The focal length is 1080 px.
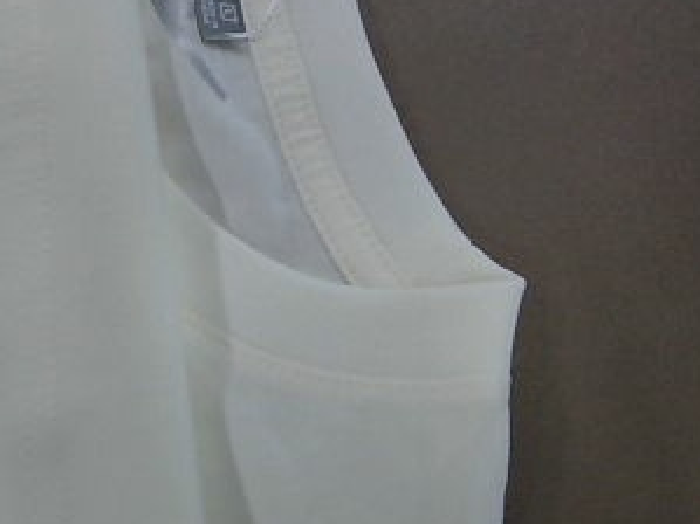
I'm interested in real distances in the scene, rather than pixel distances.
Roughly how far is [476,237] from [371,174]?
0.03 m

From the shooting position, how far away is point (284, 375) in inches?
9.55

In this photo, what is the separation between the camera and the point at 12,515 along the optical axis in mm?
237

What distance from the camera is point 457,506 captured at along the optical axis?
0.766 feet

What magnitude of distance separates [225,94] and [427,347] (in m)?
0.08

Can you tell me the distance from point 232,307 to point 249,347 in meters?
0.01

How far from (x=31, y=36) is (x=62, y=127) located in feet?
0.09

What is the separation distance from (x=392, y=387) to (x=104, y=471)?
0.216 feet

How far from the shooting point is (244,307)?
247mm

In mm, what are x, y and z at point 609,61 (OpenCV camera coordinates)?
(63, -49, 264)

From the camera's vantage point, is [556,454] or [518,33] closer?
[556,454]

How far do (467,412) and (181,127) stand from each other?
9.5cm

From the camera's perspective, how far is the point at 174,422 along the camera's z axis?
241 millimetres

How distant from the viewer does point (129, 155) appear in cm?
25.7

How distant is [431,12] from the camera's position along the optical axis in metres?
0.27

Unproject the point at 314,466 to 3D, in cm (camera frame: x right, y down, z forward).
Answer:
(-0.8, 4.4, 23.7)

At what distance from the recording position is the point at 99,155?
10.14 inches

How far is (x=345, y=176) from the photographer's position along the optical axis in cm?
25.4

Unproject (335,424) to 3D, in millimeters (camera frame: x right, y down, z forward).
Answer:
(-3, 35, 239)

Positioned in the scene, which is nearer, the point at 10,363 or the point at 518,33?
the point at 10,363
